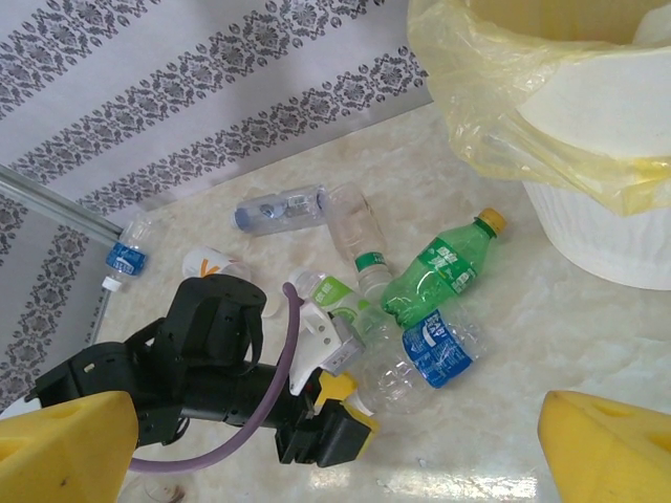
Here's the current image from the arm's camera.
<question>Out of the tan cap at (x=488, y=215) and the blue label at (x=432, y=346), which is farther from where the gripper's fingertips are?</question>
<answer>the tan cap</answer>
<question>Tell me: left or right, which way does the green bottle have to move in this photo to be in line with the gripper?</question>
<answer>left</answer>
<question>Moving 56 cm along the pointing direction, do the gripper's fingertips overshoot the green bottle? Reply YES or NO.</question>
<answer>YES</answer>
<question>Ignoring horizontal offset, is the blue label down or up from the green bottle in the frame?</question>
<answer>down</answer>
